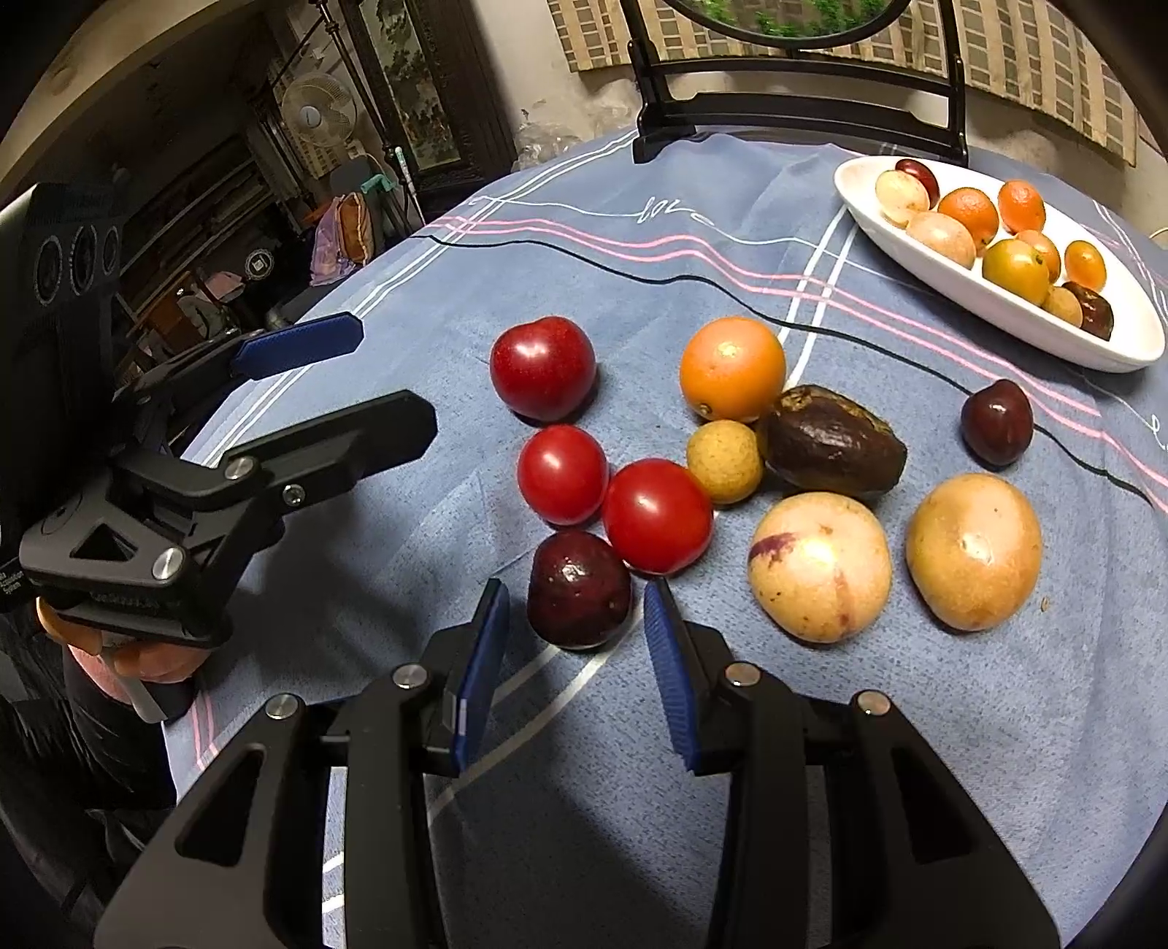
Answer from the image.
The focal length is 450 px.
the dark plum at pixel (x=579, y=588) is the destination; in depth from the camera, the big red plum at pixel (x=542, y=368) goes closer
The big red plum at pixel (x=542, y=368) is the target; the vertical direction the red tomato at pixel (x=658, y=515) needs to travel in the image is up.
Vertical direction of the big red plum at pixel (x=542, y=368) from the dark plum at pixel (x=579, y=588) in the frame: up
